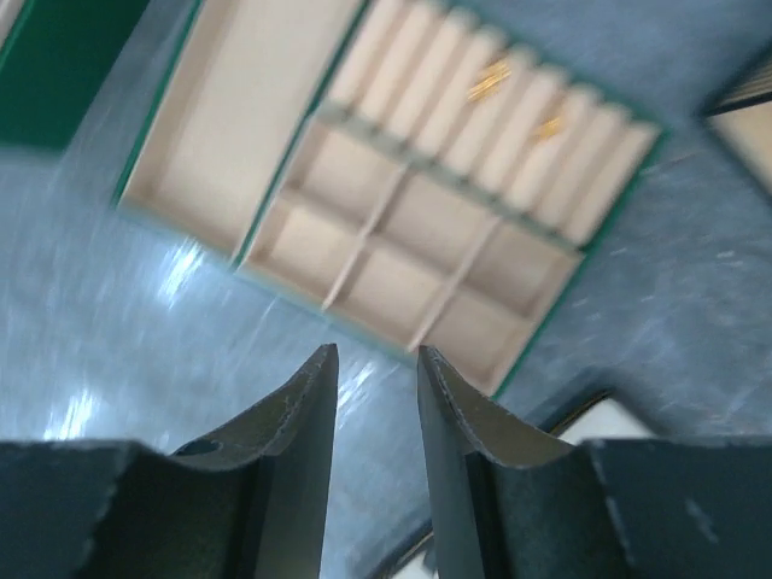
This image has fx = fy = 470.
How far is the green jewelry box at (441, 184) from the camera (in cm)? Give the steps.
Physical size ≈ 21.3 cm
Endpoints: (179, 47), (585, 259)
Size in the image = √((585 - 179)² + (259 - 47)²) = 458 px
Distance = focal length × physical size / size in the image = 470 × 21.3 / 458 = 21.9 cm
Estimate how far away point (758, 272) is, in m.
0.244
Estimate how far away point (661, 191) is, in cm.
23.8
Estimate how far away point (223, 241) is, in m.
0.245
